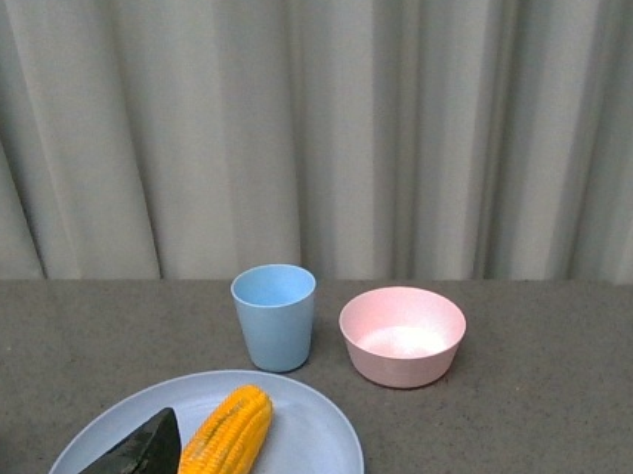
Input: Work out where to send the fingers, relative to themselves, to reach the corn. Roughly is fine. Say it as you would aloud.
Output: Left by eleven centimetres, down by twenty-three centimetres and forward by twenty-two centimetres
